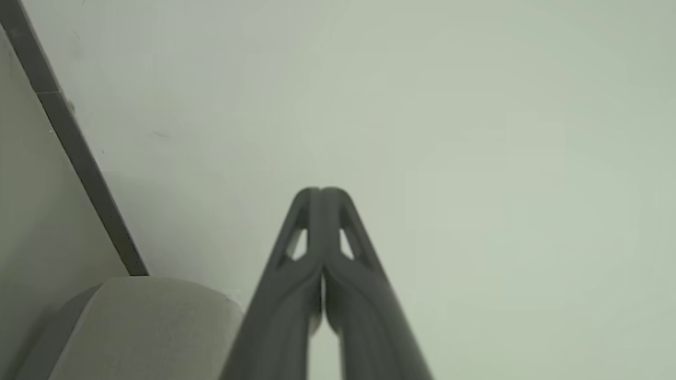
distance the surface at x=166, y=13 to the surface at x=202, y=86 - 12 centimetres
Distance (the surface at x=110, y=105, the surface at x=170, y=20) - 19 centimetres
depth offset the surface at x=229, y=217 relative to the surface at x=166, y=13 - 18 centimetres
